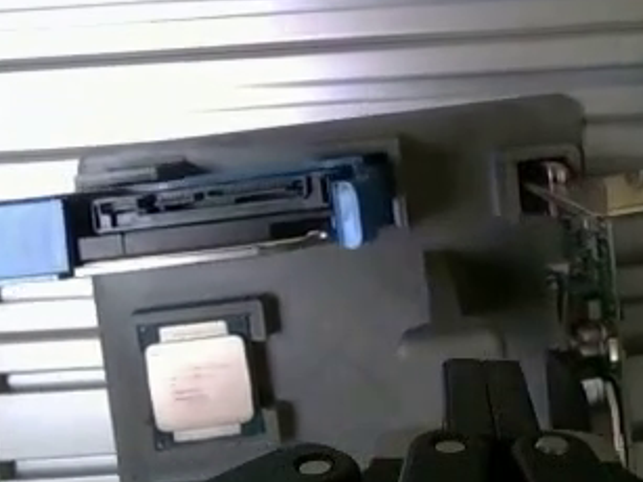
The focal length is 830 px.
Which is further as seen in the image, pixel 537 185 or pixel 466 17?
pixel 466 17

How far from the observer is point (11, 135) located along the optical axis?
1.221 feet

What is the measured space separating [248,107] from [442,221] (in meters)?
0.097

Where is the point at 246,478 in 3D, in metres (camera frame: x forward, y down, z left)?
(0.105, 0.029, 0.009)

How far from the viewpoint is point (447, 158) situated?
1.133 feet

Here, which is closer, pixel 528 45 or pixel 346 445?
pixel 528 45

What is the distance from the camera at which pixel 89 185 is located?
35.7cm

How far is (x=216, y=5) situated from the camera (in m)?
0.354

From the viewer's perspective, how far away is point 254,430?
360 mm

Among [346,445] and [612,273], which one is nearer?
[612,273]

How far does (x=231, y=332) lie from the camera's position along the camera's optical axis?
35.4 centimetres

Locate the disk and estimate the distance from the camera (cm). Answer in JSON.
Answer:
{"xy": [202, 216], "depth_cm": 21.0}

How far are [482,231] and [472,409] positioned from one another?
0.223 m

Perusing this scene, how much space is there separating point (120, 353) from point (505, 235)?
0.172m

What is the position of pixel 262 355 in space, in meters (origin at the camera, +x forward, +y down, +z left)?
(0.364, 0.048, 0.024)

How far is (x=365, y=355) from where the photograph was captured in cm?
36.1

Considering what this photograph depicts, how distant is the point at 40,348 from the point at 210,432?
0.284ft

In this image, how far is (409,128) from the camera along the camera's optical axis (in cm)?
34.6
